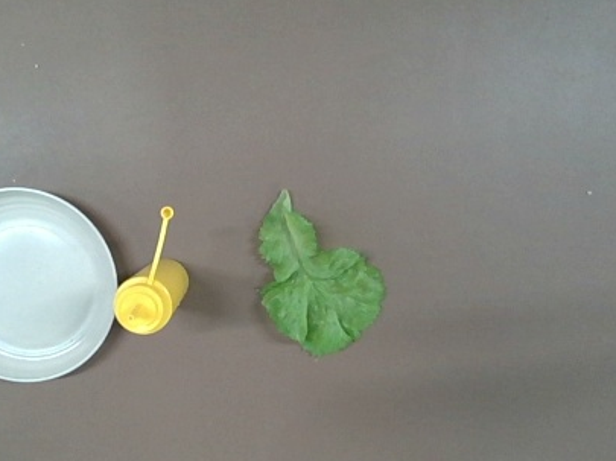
If a laser pointer held at the green lettuce leaf put its dot on the yellow squeeze bottle at <148, 302>, in which direction across the image was it shining, left or right?
A: left
B: right
A
Looking from the camera, where would a wedge on the green lettuce leaf stop it from drifting sideways into the yellow squeeze bottle at <148, 302>, right or left?
A: right
B: left
B
